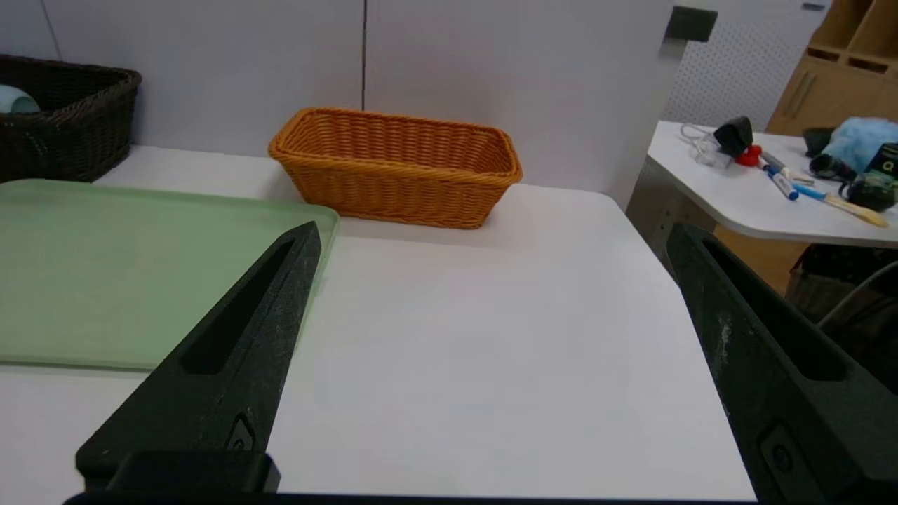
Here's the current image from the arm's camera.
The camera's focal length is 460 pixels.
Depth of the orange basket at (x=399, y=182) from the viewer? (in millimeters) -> 523 millimeters
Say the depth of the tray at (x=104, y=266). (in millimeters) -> 428 millimeters
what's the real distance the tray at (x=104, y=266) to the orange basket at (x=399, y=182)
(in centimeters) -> 30.1 centimeters
